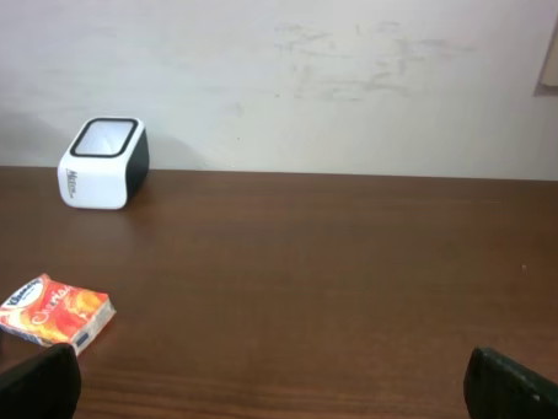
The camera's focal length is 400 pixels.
Going by the picture, should the orange packet located at column 54, row 312 be shifted left or right to make it more off-centre? left
On which side should I place a label so it stays clear of the orange packet located at column 54, row 312, right or left? right
